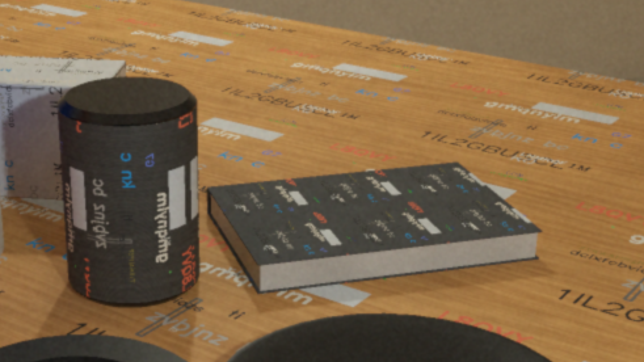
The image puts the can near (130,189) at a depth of 24 inches.
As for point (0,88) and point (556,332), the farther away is point (0,88).
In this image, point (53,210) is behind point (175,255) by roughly 5 inches.
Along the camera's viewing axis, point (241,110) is 38 inches out.
